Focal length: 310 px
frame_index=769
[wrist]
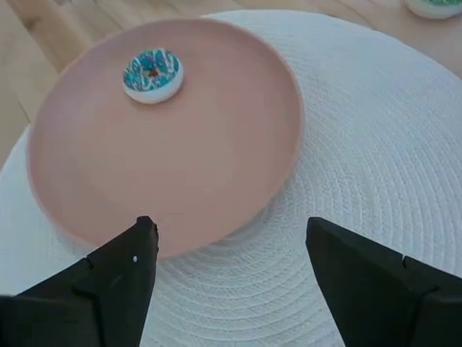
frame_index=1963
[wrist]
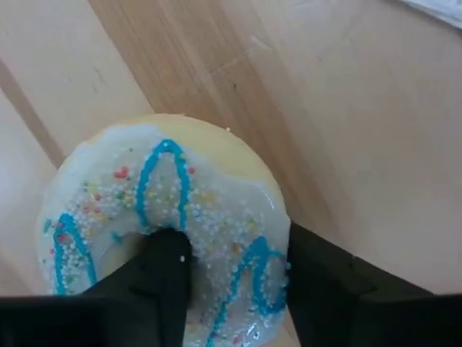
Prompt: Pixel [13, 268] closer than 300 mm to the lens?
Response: Yes

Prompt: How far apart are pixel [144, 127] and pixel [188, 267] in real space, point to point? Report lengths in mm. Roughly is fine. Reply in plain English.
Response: ~38 mm

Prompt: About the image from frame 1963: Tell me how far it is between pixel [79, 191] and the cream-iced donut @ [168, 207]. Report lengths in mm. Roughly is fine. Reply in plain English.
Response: They're about 24 mm apart.

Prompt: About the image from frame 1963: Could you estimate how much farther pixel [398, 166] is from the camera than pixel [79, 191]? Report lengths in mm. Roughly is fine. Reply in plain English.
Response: My estimate is 27 mm.

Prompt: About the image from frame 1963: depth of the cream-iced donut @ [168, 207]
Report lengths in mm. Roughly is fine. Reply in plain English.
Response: 79 mm, roughly.

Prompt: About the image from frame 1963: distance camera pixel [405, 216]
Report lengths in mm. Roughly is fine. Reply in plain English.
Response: 110 mm, roughly.

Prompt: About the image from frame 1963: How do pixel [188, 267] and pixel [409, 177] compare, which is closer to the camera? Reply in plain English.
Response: Pixel [188, 267] is closer.

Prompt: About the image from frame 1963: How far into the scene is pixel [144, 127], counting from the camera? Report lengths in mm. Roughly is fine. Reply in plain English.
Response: Looks like 78 mm.

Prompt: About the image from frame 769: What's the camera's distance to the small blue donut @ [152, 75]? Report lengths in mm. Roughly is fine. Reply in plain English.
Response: About 236 mm from the camera.

